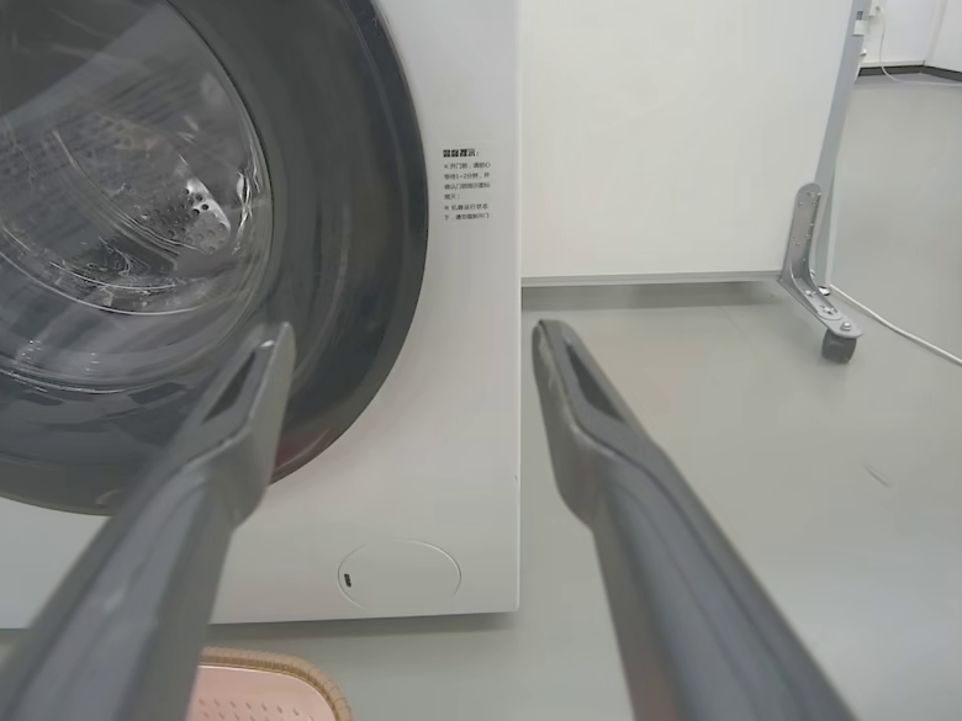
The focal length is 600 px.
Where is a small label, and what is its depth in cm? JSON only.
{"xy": [464, 183], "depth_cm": 39.4}
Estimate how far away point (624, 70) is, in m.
0.91
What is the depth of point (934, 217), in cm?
143.1
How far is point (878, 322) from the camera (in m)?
1.06
